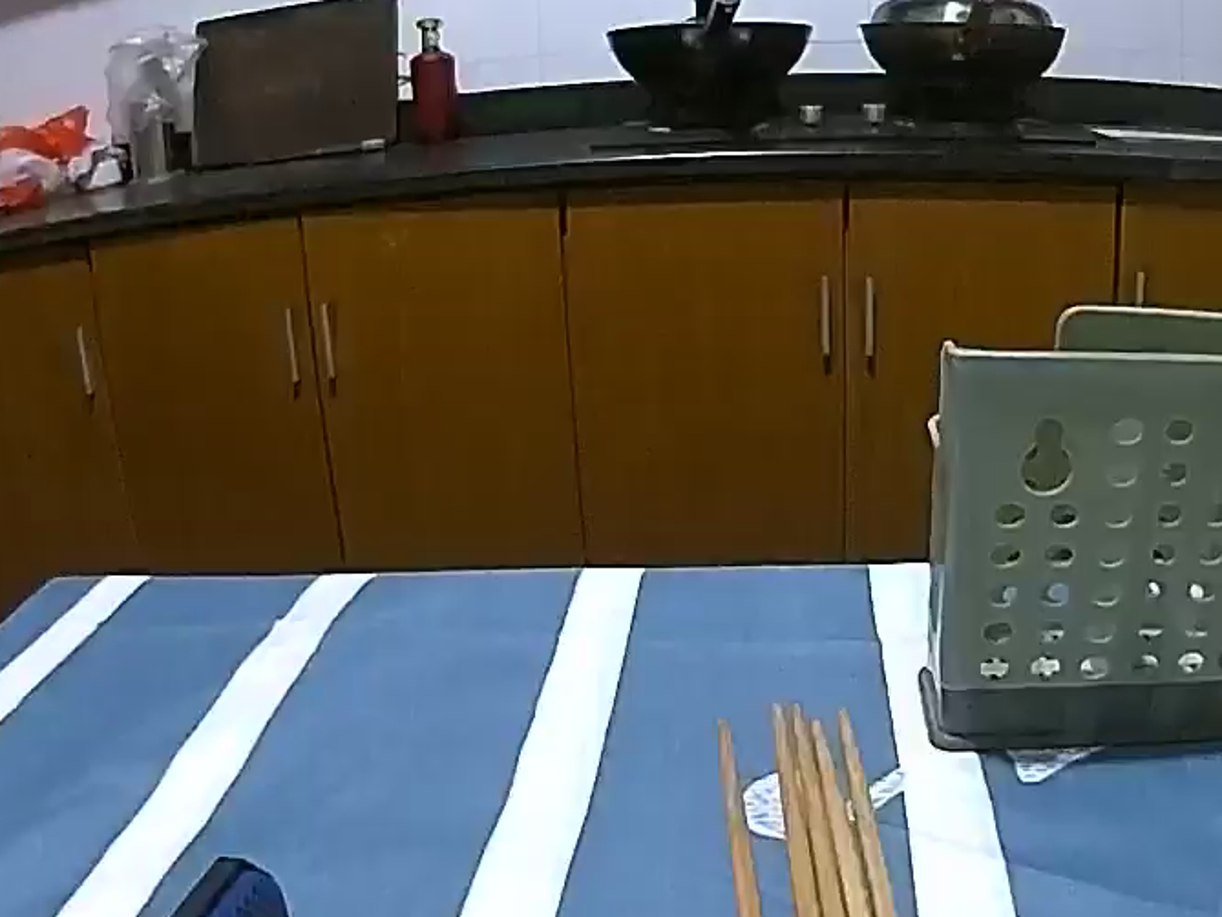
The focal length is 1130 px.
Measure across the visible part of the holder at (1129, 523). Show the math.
Physical size ≈ 15.8 cm
Edges: (1122, 746), (1138, 308)
Size in pixels = √((1138 − 1122)² + (746 − 308)²) = 438 px
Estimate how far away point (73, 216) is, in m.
1.453
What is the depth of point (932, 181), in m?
1.435
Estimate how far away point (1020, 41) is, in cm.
153.1
